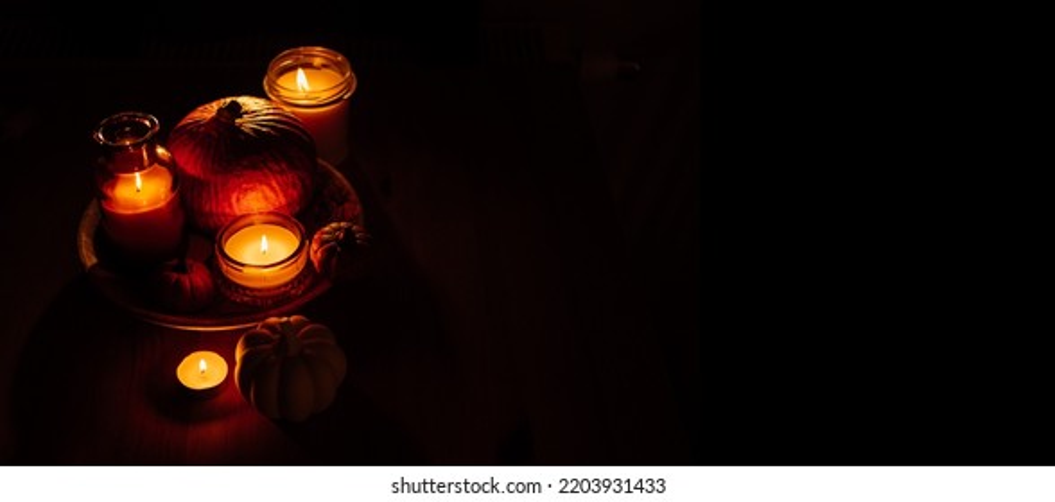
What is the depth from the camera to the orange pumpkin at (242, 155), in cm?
81.1
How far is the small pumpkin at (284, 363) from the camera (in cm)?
73.3
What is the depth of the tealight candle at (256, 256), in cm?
79.3
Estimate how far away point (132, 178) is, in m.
0.78
